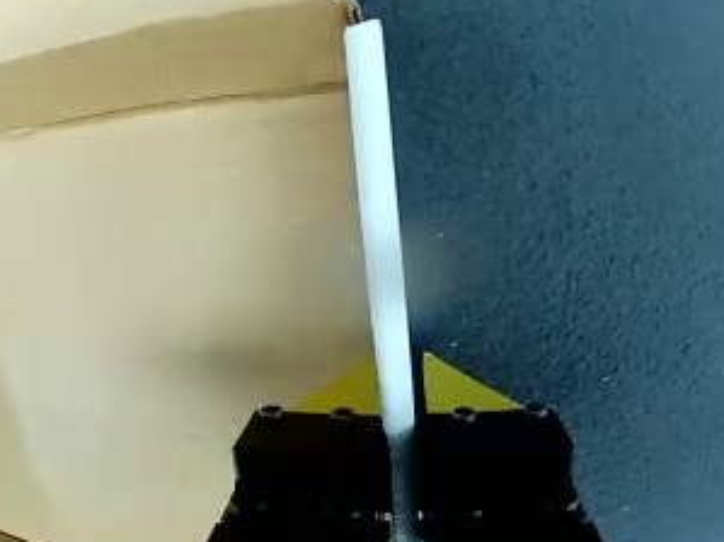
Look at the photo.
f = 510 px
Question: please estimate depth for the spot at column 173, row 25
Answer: 4.0 inches

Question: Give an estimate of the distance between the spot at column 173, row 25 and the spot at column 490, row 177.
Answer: 3.1 inches

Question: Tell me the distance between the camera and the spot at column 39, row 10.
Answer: 4.1 inches

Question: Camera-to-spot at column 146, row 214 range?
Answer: 4.3 inches

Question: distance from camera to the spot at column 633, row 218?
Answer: 4.1 inches

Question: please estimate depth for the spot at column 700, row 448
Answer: 4.5 inches

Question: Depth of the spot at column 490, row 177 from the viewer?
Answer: 4.1 inches

